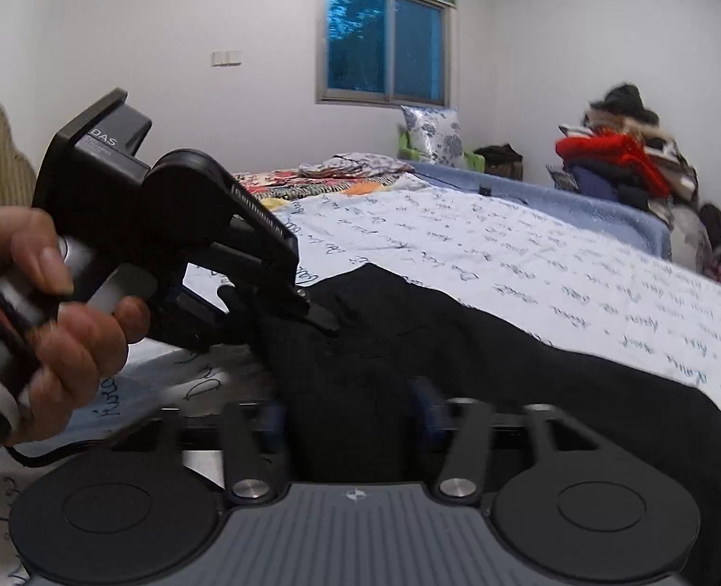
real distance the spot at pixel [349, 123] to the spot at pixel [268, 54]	72cm
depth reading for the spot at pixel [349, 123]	216cm
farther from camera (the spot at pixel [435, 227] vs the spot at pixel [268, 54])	the spot at pixel [268, 54]
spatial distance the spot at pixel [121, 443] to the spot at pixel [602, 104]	237cm
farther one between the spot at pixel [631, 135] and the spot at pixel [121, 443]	the spot at pixel [631, 135]
